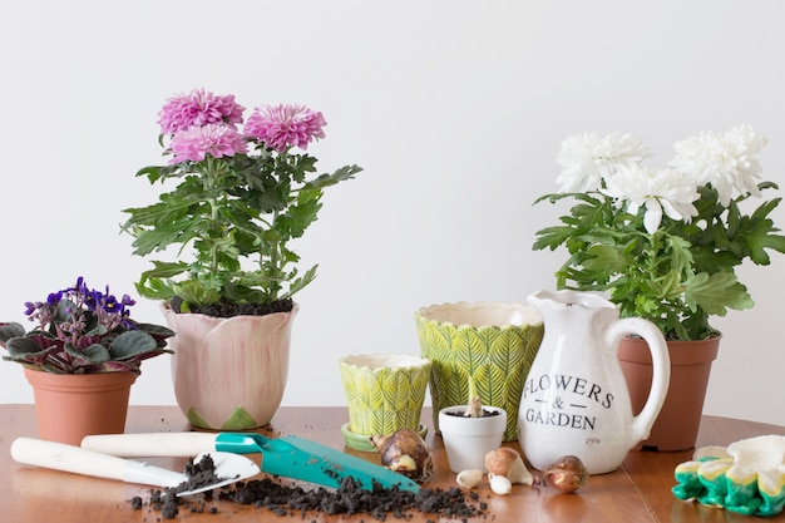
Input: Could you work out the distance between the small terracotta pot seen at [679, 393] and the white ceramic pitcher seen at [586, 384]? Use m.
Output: 0.15
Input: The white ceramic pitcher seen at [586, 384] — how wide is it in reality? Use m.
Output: 0.14
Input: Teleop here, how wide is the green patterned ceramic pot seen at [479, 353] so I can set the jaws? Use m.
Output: 0.13
